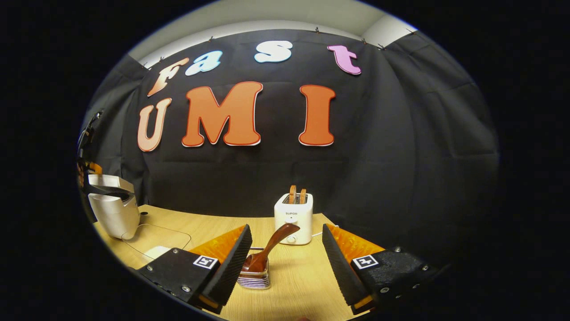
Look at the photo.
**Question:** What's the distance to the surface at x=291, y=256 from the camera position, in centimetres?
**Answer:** 34.7 cm

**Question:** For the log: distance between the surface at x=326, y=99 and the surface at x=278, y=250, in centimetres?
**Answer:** 69.6 cm

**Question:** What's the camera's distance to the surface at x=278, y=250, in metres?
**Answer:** 0.379 m

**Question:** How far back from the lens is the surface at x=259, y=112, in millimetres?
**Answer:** 538 mm

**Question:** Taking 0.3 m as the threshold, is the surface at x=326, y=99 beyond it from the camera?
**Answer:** yes

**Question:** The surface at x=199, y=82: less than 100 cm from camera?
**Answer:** yes

